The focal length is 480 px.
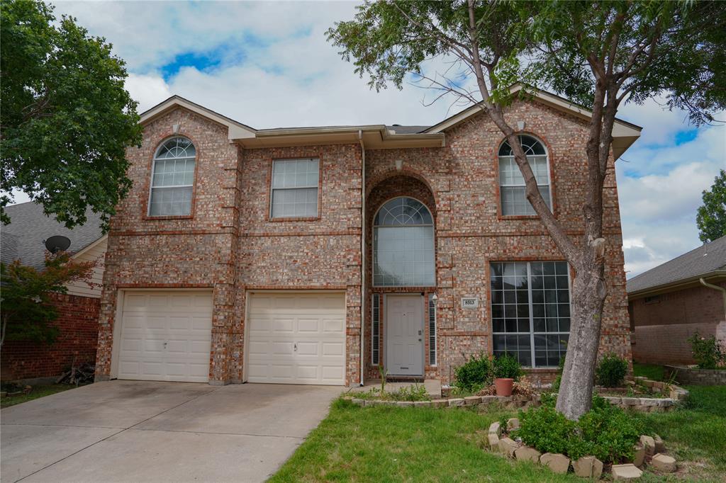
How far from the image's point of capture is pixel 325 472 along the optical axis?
5.79m

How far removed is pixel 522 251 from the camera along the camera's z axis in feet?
36.9

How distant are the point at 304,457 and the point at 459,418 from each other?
2.93 m

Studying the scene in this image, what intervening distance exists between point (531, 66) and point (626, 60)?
1.82m

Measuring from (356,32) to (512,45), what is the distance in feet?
11.1

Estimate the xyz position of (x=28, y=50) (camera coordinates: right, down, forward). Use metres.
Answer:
(-5.69, -3.25, 8.17)

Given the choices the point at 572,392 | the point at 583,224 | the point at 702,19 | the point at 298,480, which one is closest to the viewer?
the point at 298,480

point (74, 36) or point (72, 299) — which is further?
point (72, 299)

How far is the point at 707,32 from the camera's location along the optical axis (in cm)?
862

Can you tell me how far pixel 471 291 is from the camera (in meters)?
11.2

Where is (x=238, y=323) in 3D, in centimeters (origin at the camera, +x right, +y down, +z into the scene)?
(-302, 199, 1166)

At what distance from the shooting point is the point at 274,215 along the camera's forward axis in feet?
39.7

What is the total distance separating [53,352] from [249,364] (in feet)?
17.4

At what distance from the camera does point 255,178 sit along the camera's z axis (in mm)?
12242

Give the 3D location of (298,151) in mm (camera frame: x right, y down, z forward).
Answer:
(-1635, -2303, 12242)

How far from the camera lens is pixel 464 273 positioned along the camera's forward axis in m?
11.3

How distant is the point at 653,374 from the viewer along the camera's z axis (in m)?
13.3

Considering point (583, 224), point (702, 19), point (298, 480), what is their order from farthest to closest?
point (583, 224) > point (702, 19) > point (298, 480)

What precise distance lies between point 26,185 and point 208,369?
5.47m

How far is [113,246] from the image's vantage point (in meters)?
12.1

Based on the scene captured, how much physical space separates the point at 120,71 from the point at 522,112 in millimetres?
9279

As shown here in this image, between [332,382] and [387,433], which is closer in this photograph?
[387,433]

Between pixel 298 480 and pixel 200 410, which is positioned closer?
pixel 298 480
